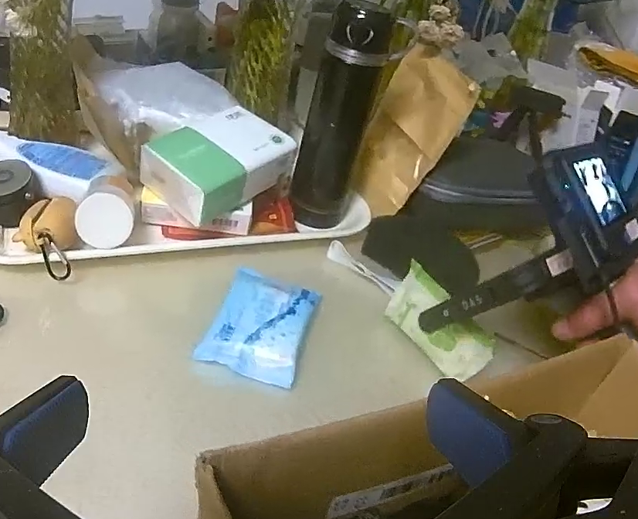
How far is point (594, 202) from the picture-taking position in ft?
1.125

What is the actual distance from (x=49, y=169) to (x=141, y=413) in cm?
28.0

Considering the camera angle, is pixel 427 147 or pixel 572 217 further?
pixel 427 147

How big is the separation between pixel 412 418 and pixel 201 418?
215 millimetres

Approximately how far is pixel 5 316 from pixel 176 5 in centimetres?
68.2

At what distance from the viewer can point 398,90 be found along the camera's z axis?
66.3 cm

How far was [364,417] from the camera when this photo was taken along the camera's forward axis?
8.75 inches

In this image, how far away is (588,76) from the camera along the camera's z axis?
0.899m

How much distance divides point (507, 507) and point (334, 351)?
418 mm

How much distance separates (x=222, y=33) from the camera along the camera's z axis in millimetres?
946

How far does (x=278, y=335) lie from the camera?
0.462 meters

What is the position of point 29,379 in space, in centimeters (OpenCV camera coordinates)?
(-21.5, 9.1, 38.4)

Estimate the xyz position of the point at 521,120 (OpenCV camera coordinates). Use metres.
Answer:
(0.304, -0.203, 0.798)

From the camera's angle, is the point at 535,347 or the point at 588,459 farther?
the point at 535,347

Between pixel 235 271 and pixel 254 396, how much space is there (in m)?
0.139

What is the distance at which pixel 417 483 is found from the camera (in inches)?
10.41

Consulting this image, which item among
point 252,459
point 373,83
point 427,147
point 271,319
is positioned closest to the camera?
point 252,459

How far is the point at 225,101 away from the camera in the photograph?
2.045 ft

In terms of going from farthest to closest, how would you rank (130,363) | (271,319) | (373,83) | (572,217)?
(373,83)
(271,319)
(130,363)
(572,217)

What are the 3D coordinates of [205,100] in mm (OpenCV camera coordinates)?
(-125, -179, 618)

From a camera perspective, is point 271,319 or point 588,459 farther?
point 271,319

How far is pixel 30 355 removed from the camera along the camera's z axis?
400 millimetres

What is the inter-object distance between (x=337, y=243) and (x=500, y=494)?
52.2cm
